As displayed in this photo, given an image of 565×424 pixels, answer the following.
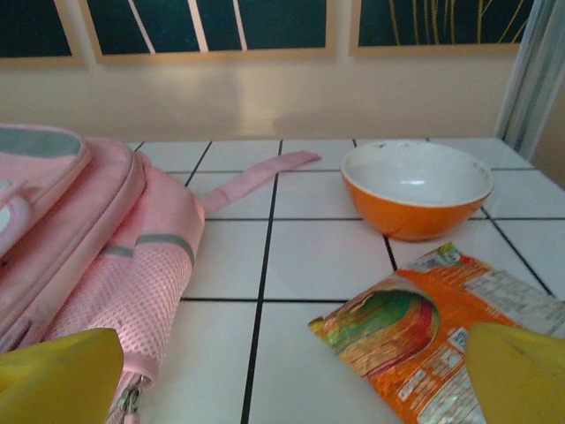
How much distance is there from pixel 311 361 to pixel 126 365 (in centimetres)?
9.9

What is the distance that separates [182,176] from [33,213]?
0.668 feet

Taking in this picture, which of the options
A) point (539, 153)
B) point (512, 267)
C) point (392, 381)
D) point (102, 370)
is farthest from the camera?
point (539, 153)

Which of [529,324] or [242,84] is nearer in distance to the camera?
[529,324]

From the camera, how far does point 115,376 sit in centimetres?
9.1

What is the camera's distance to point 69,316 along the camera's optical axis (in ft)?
0.63

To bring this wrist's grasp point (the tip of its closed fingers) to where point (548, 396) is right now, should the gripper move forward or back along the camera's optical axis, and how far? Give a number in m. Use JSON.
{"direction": "back", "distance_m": 0.029}

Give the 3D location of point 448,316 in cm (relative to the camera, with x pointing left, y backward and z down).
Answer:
(-8.8, -18.3, 5.3)

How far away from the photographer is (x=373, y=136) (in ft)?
1.71

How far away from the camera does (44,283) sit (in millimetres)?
191

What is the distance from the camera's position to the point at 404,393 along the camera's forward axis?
0.525 ft

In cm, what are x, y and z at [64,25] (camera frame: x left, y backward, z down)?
(29.2, -46.1, -25.4)

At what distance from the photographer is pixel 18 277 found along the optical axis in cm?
18.9

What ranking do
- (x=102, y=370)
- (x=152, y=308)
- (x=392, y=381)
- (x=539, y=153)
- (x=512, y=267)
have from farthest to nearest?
(x=539, y=153) > (x=512, y=267) > (x=152, y=308) > (x=392, y=381) > (x=102, y=370)

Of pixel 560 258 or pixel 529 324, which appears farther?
pixel 560 258

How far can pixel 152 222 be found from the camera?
0.24 meters

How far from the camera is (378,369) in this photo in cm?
17.1

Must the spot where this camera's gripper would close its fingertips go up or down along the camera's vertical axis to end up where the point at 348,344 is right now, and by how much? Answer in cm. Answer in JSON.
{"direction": "down", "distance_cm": 3.5}

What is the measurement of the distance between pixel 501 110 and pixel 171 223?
0.49 m

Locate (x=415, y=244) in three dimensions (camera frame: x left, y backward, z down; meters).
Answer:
(-0.110, -0.286, 0.023)

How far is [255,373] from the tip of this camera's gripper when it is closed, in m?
0.12

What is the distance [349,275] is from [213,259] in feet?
0.35

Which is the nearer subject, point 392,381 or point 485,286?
point 392,381

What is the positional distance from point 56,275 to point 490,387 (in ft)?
0.70

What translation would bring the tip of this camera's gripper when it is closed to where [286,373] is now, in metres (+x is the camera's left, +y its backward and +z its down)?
(0.000, -0.103, 0.054)

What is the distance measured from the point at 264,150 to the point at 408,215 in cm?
25.8

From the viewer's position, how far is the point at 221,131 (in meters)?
0.53
